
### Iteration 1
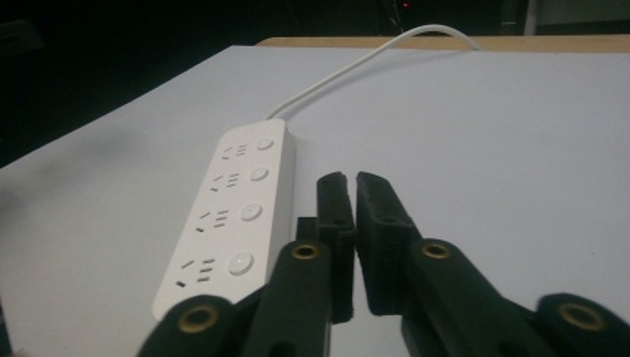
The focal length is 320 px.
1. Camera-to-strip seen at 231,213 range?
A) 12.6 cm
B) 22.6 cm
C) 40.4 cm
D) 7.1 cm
B
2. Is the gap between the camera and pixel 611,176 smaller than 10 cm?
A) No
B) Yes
A
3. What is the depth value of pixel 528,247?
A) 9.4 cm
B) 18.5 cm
B

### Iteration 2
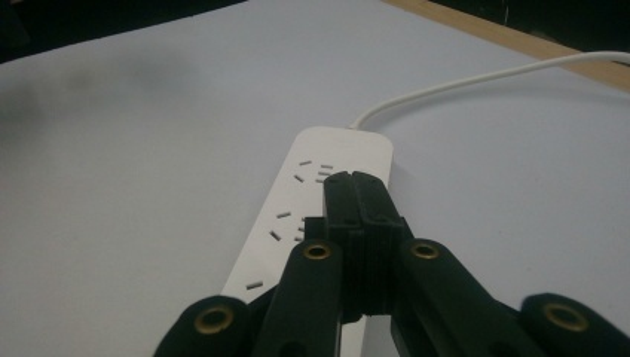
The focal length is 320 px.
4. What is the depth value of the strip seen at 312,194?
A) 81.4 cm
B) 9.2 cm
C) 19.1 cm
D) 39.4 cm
C
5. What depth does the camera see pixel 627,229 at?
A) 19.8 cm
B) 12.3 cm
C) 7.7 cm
A
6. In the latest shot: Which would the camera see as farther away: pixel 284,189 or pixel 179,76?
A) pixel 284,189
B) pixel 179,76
B
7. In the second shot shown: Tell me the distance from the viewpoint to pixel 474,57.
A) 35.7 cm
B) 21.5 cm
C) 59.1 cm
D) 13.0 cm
A
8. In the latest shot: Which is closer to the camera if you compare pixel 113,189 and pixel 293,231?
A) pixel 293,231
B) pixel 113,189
A
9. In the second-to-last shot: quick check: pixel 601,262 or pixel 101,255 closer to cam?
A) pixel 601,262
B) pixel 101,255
A
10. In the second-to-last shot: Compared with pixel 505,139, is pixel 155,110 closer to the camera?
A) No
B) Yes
A
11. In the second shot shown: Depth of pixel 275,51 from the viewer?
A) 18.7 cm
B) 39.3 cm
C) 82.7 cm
B
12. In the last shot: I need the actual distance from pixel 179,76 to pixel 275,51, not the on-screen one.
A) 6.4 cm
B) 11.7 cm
B
